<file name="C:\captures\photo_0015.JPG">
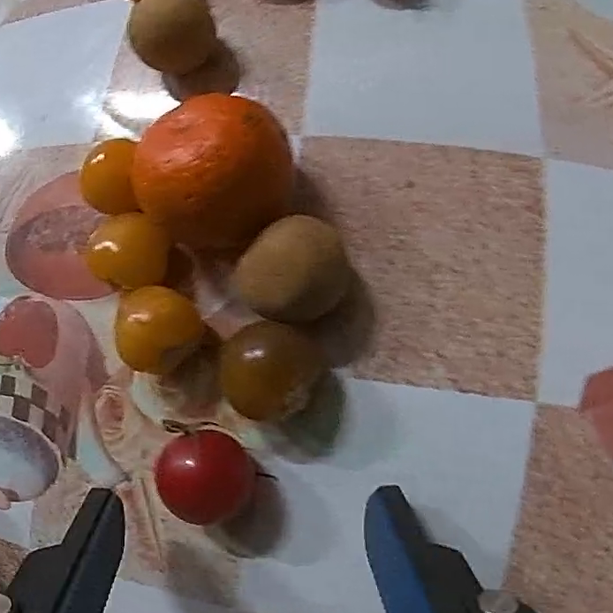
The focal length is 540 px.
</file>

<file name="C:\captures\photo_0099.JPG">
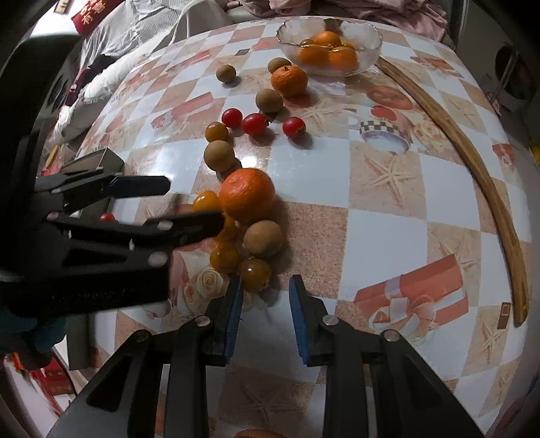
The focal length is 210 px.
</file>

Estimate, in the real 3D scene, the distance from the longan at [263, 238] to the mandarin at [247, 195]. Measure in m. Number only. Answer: 0.027
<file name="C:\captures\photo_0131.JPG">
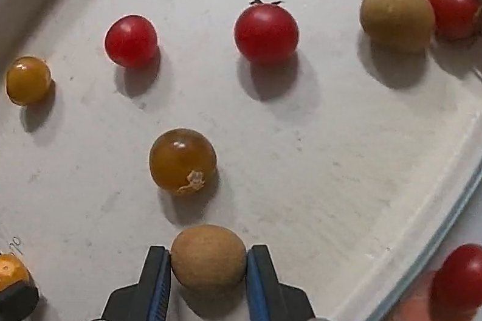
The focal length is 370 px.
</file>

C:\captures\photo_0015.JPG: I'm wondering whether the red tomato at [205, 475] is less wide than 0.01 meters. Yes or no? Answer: no
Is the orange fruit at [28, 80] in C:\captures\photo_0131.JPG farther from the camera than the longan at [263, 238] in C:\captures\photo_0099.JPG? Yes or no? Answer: yes
